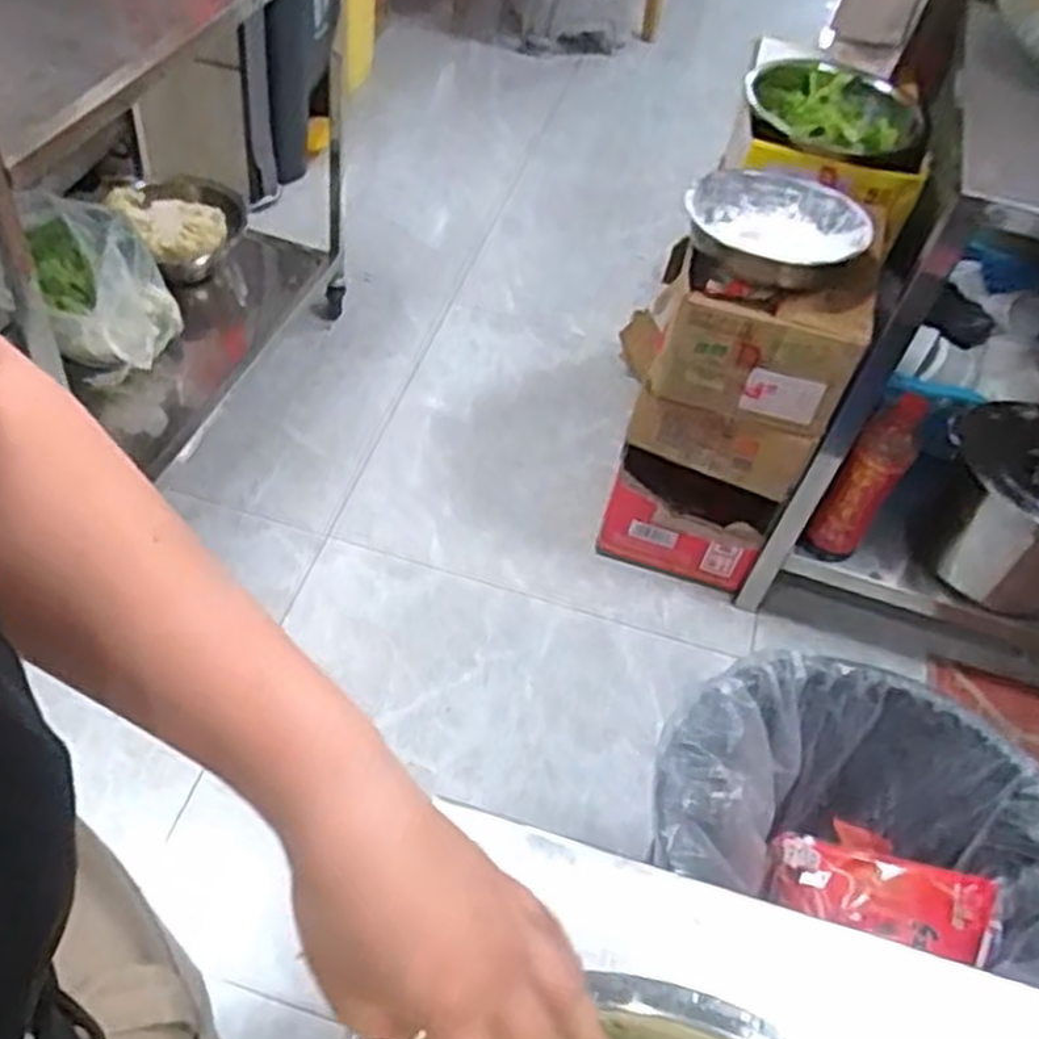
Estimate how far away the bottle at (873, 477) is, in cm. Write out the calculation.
Edge pixels: (917, 393), (820, 559)
Real size ≈ 31.0 cm
Size in the image = sqrt((917 - 820)^2 + (559 - 393)^2) = 192 px
Focal length ≈ 950 px
Distance = focal length * real size / size in the image = 950 * 31.0 / 192 = 153.4 cm
